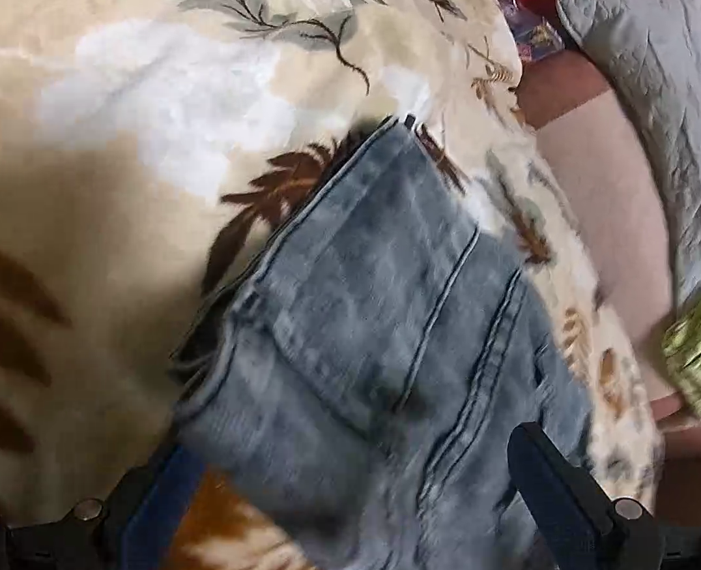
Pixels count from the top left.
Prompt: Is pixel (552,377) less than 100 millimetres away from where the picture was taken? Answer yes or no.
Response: no

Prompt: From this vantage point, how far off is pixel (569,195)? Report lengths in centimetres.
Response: 58.6 centimetres

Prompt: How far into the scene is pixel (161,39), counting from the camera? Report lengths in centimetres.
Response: 12.8 centimetres

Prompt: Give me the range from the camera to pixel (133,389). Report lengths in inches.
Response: 3.9 inches

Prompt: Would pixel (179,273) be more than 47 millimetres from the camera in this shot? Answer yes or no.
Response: yes

